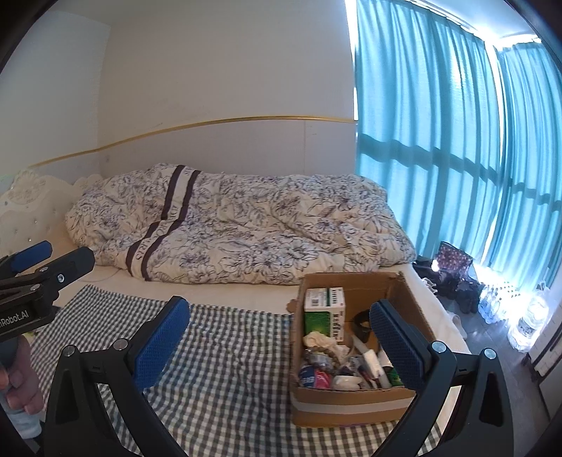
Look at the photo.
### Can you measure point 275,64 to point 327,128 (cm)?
54.7

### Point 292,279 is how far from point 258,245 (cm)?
17.7

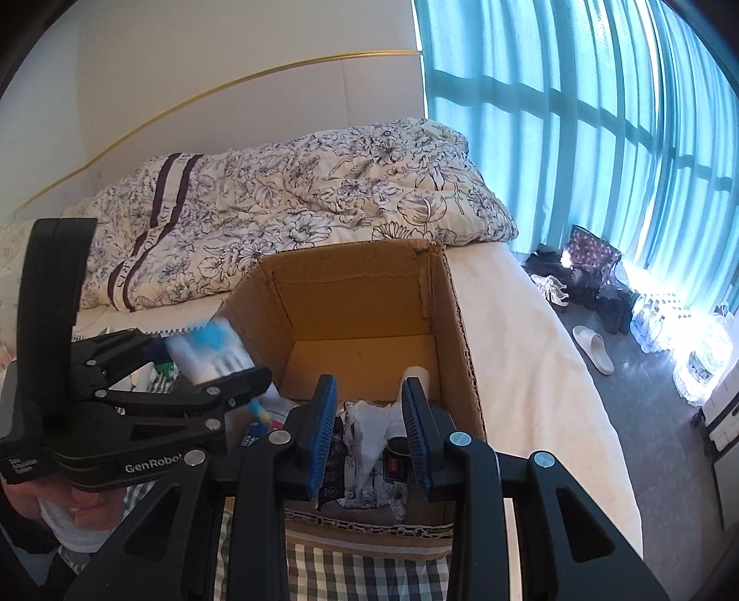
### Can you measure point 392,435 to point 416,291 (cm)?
17.7

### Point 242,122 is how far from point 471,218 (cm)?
112.1

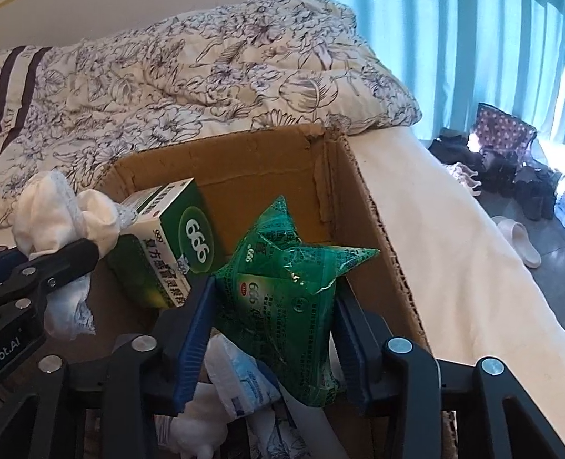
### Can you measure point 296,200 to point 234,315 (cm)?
22.2

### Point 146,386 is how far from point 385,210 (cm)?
38.6

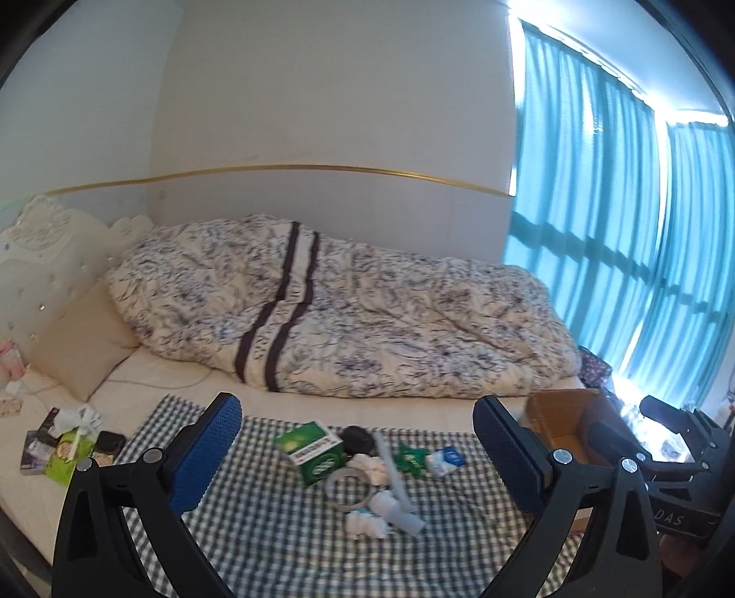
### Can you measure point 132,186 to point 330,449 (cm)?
169.4

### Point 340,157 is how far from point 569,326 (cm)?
181.5

